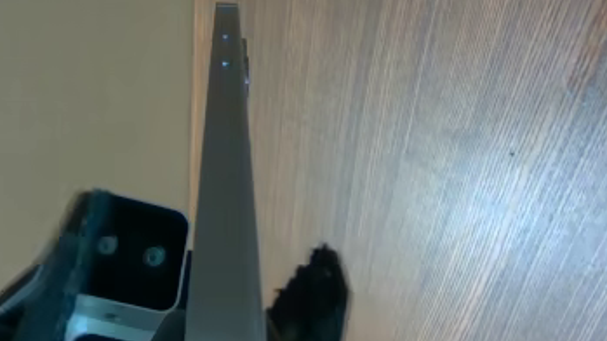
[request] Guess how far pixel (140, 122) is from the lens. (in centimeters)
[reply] around 63.5 cm
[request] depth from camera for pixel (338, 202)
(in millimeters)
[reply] around 568 mm
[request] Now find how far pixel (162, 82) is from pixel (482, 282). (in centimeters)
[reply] around 38.7 cm
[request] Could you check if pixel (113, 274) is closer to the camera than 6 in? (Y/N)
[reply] N
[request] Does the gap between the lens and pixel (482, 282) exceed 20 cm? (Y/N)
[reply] Y
